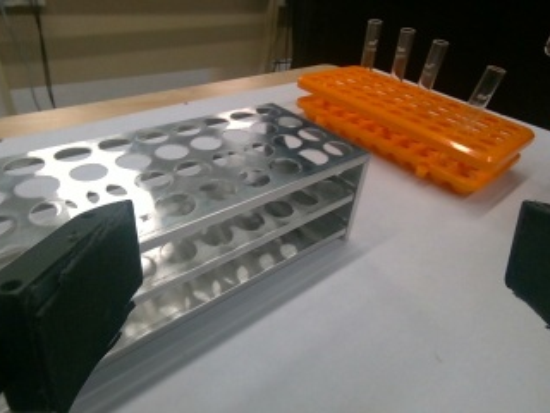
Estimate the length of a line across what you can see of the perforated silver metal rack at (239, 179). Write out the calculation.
Physical size ≈ 11.6 cm
Edges: (123, 134), (163, 328)
Size in the image = sqrt((163 - 123)^2 + (328 - 134)^2) = 198 px
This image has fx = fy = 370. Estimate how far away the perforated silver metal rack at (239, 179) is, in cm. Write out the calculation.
Distance from the camera = focal length * physical size / size in the image = 370 * 11.6 / 198 = 21.7 cm
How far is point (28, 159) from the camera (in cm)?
19.8
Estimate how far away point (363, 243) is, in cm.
28.6
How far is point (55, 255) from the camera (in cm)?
6.3
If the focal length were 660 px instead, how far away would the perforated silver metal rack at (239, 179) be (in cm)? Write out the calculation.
Distance from the camera = focal length * physical size / size in the image = 660 * 11.6 / 198 = 38.7 cm
